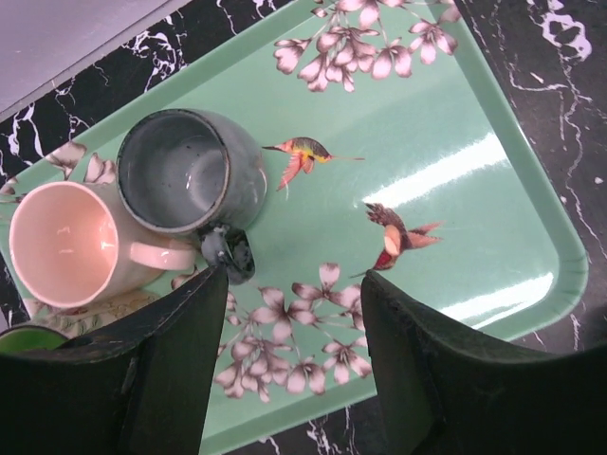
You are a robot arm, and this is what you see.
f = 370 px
If you stood facing the lens, would the grey-teal cup @ x=193, y=175 be on your right compared to the green cup @ x=17, y=338?

No.

Turning the picture a quarter turn clockwise, is the green cup @ x=17, y=338 then below or above the grey-teal cup @ x=193, y=175?

Above.

